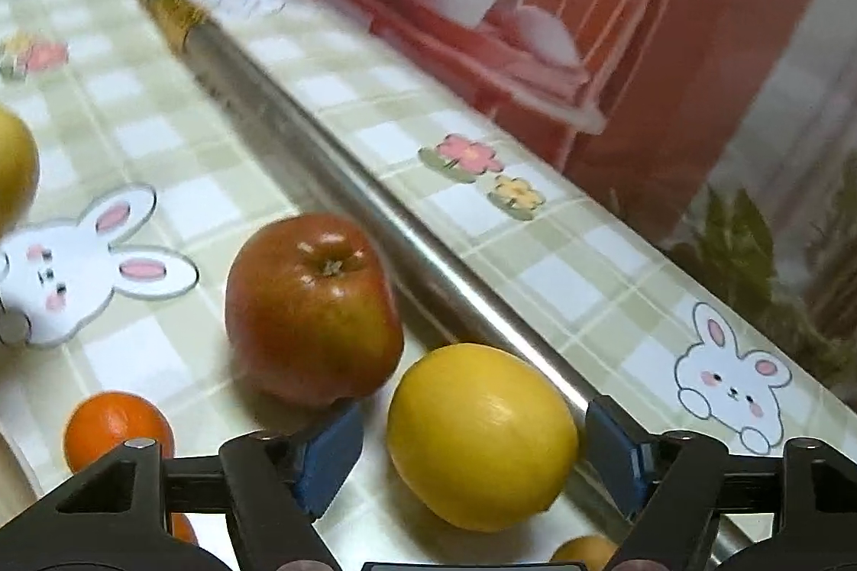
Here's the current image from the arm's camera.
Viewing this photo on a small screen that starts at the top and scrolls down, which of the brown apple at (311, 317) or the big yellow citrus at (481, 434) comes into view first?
the brown apple
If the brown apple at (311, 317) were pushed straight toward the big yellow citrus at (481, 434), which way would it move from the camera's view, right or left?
right
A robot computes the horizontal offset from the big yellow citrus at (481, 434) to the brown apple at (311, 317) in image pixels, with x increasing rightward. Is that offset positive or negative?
negative
